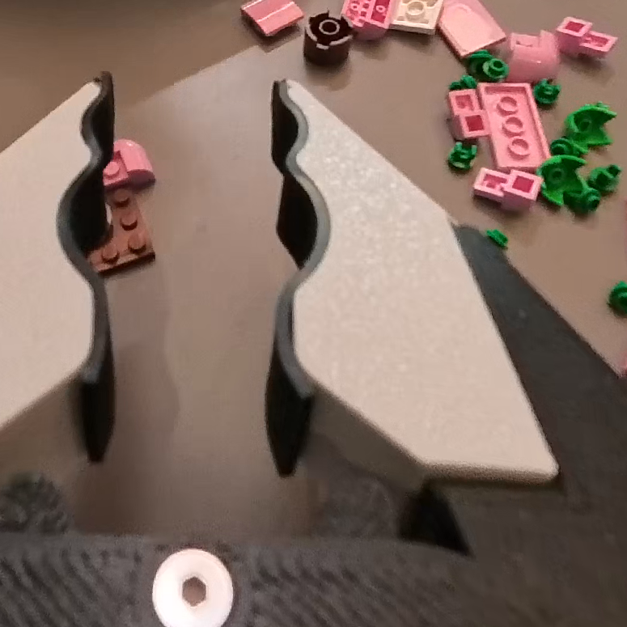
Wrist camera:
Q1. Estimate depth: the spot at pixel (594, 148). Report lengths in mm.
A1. 210 mm

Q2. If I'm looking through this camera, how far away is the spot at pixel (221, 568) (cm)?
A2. 5.8 cm

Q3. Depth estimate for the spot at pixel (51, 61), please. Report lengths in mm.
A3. 200 mm

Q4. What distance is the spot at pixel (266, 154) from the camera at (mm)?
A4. 198 mm

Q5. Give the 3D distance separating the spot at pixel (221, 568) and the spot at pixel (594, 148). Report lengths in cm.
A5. 19.1 cm

